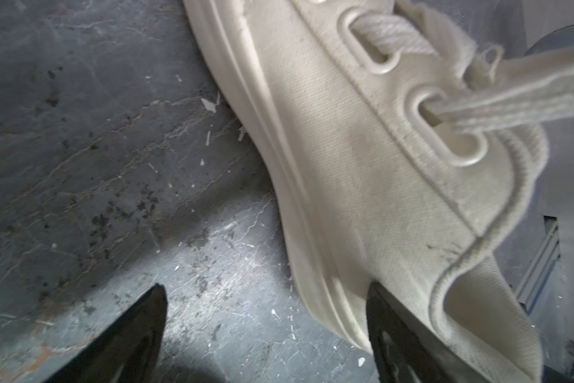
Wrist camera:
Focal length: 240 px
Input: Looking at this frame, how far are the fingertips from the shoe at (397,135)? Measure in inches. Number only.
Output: 3
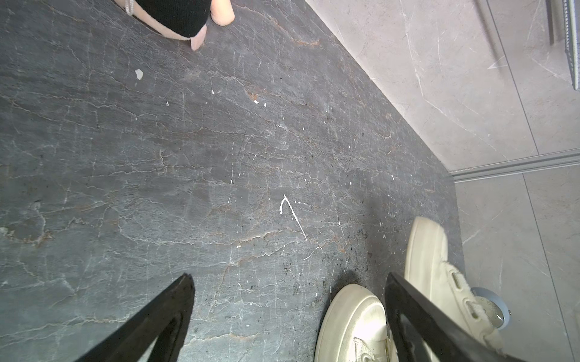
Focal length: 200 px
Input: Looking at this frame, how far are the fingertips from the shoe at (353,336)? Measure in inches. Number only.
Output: 8
